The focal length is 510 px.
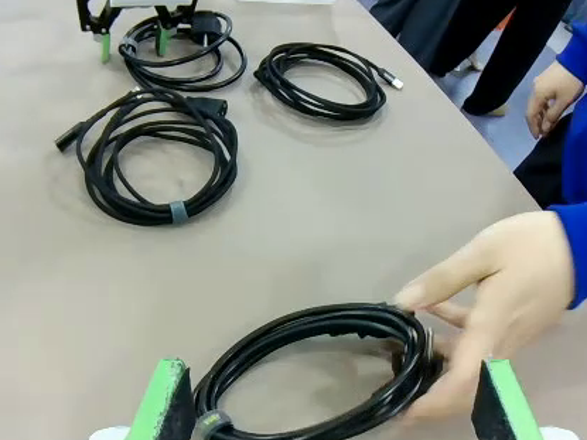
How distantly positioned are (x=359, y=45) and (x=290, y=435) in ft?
1.837

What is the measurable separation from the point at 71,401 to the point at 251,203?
0.744 feet

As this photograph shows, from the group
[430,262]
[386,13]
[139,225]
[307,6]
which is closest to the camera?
[139,225]

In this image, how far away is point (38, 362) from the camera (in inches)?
12.37

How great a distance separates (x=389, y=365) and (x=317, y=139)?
25.4 cm

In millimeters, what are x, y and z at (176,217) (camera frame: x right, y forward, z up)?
(-95, 409, 3)

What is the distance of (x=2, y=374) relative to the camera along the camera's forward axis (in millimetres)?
302

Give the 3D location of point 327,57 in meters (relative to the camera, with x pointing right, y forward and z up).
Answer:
(0.041, 0.627, 0.205)

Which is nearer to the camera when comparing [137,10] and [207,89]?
[207,89]

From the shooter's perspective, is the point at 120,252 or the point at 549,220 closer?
the point at 549,220

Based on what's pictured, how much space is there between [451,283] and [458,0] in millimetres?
1767

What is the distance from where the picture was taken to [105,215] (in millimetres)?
410

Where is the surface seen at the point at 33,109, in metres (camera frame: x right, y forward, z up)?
(-0.271, 0.483, 0.118)

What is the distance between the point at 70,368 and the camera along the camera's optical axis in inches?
12.50

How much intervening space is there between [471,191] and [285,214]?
21.2cm

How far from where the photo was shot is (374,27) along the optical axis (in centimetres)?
74.7

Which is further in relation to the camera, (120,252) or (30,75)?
(30,75)

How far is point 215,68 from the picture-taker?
56.9 centimetres

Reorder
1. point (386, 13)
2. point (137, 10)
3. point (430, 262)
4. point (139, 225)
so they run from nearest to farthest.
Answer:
point (139, 225) → point (430, 262) → point (137, 10) → point (386, 13)

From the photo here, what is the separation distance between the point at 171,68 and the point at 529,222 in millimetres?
433

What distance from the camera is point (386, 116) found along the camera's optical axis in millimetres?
584

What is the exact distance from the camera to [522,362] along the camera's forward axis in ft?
1.274

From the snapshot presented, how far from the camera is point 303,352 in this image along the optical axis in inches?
14.24
